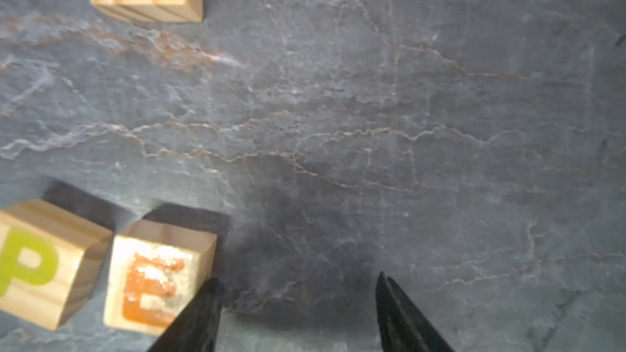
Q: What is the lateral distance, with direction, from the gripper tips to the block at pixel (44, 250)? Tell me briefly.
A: Laterally, the block at pixel (44, 250) lies away from the gripper tips by 81 mm left.
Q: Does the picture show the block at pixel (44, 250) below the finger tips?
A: No.
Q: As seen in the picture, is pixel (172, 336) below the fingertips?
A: Yes.
